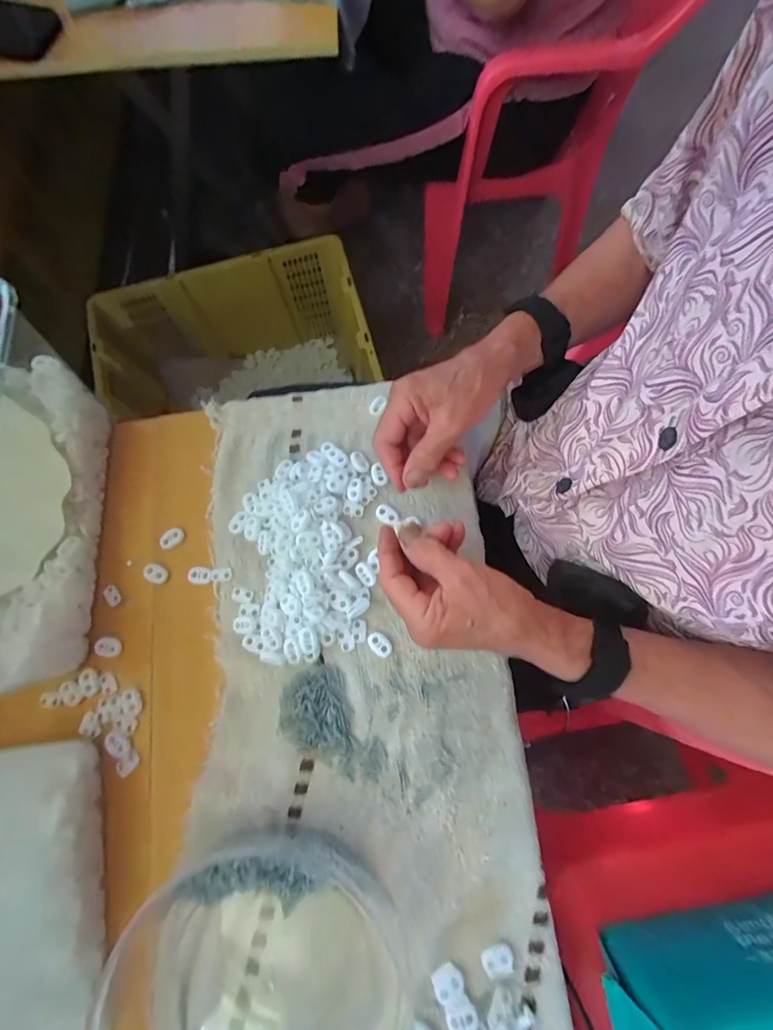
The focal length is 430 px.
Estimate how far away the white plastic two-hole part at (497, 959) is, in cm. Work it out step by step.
Opposite edges: (497, 943), (497, 979)
Actual span: about 2.6 cm
Apparent span = 979 - 943 = 36 px
Depth = focal length * actual span / apparent span = 430 * 2.6 / 36 = 31.1 cm
